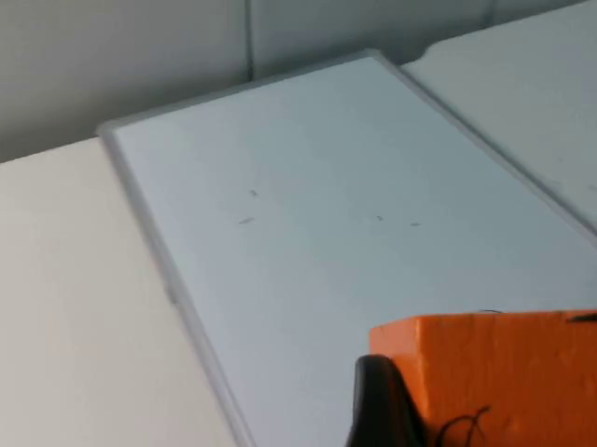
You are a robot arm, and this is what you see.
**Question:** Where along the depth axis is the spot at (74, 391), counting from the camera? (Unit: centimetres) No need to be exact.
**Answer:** 46

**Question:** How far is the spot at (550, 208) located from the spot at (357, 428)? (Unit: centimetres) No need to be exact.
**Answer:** 57

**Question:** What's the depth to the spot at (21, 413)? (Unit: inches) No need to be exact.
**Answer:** 18

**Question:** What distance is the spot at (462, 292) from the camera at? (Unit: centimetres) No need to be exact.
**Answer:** 52

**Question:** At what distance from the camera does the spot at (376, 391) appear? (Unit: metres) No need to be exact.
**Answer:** 0.10

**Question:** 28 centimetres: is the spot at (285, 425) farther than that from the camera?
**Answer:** Yes

